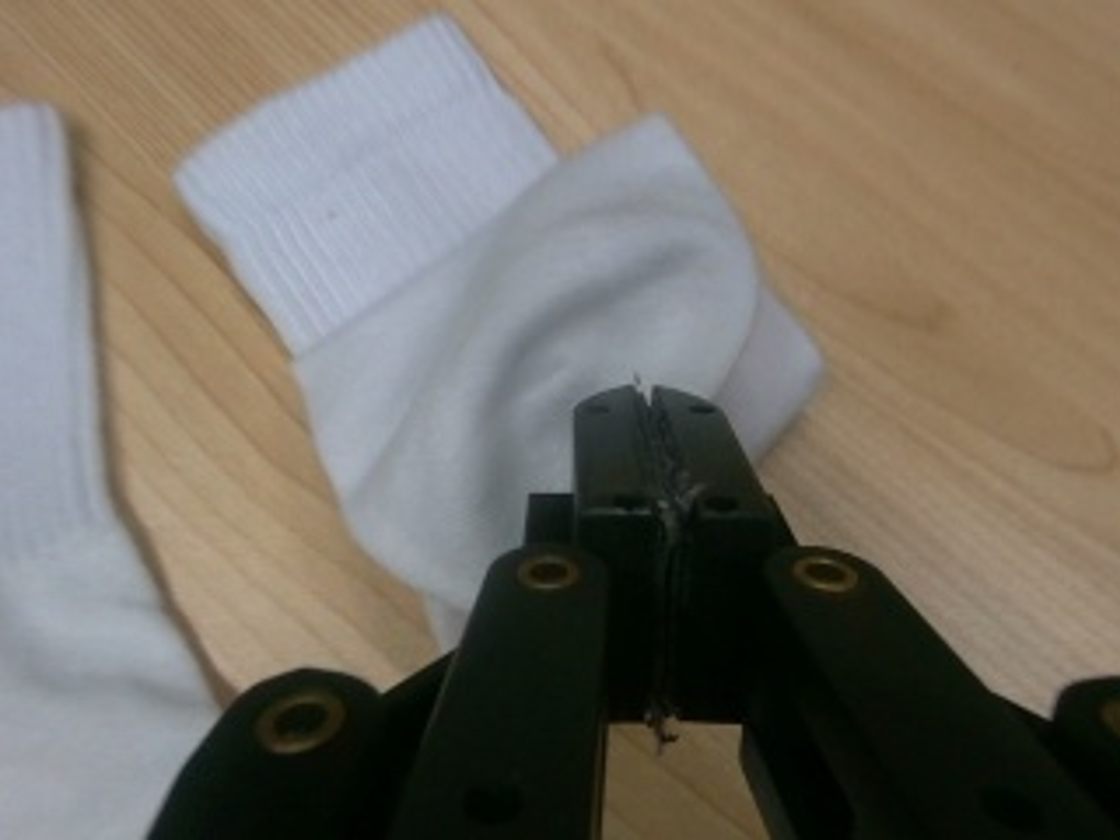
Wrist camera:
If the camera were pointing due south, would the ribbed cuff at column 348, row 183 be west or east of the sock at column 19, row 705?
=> West.
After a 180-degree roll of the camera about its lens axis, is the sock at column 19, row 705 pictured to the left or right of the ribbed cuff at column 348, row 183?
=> Right.
